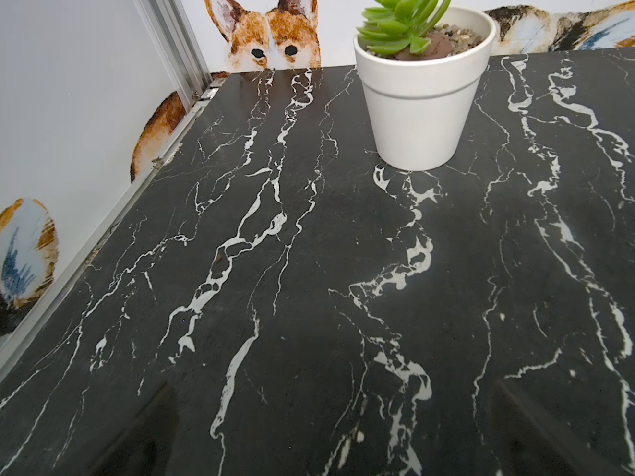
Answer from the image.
how far between the spot at pixel <560, 445> and the spot at pixel <267, 450>
Report lengths in cm. A rough figure will do. Return JSON.
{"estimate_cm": 13}
Tell me how far into the scene the spot at pixel <267, 450> sits, measured from the camera. Report lengths in cm. A rough figure will do. Return JSON.
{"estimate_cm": 16}
quick q: the spot at pixel <32, 343> farther from cam than the spot at pixel <560, 445>? Return JSON.
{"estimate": true}
Report the depth value at the spot at pixel <475, 400>. Report lengths in cm. A rough figure will do. Return JSON.
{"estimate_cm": 15}
